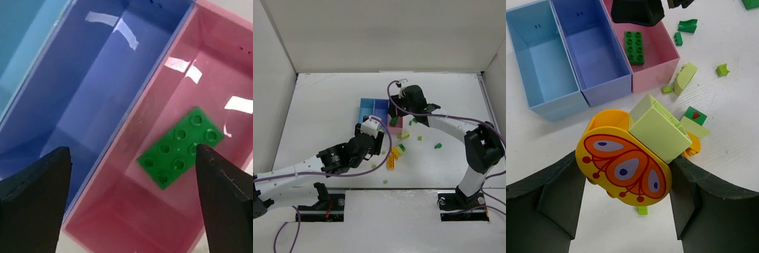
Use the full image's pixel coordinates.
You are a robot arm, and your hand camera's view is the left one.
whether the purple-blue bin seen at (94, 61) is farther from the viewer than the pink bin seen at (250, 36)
yes
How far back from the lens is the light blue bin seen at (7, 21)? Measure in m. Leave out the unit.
0.268
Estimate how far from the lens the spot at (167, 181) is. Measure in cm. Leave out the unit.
23.9
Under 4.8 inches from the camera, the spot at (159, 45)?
no
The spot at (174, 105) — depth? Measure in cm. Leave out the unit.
25.3
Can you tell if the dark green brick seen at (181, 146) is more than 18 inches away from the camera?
no
